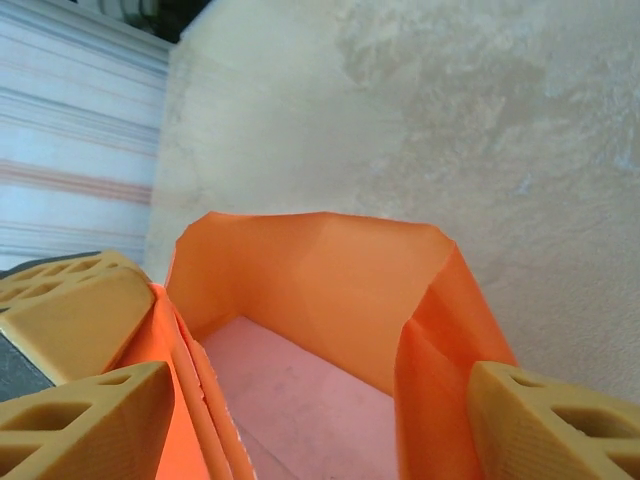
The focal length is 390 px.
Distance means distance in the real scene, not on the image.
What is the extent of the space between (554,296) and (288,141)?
0.793ft

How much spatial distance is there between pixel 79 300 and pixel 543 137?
19.4cm

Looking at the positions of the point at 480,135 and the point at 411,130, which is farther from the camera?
the point at 411,130

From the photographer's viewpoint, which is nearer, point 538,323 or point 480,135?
point 538,323

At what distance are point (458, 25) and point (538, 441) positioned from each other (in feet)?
0.716

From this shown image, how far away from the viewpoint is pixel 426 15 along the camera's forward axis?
9.27 inches

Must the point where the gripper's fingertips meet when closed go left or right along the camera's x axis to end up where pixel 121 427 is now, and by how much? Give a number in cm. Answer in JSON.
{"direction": "left", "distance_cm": 3.7}

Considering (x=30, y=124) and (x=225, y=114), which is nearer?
(x=225, y=114)

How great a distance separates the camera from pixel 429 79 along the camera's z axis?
0.229 metres

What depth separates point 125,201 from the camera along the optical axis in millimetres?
665

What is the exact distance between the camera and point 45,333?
0.115m

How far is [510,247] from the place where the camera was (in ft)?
0.596

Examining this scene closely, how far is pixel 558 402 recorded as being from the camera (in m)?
0.071

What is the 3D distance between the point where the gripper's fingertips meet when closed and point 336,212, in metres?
0.194

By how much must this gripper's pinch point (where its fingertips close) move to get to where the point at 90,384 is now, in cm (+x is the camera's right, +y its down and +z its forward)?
(-4.7, -0.4, -1.5)

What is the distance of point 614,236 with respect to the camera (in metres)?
0.151

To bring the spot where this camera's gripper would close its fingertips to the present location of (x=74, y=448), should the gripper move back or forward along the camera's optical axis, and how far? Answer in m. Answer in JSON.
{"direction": "back", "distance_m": 0.034}

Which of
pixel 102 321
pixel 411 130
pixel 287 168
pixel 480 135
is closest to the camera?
pixel 102 321

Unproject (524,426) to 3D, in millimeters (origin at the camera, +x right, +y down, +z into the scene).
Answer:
(37, 34, 70)

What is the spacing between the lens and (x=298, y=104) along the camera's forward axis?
33.5 centimetres

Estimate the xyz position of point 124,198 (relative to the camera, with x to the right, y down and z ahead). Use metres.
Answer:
(-0.327, -0.066, 0.664)

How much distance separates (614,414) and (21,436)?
9.9 cm

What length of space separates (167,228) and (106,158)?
0.629 ft

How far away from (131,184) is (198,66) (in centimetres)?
24.5

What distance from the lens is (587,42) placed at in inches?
6.51

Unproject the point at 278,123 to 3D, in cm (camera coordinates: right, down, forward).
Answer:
(-3.6, -10.3, 35.7)

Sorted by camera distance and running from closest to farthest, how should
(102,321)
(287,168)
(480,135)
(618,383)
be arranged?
1. (102,321)
2. (618,383)
3. (480,135)
4. (287,168)
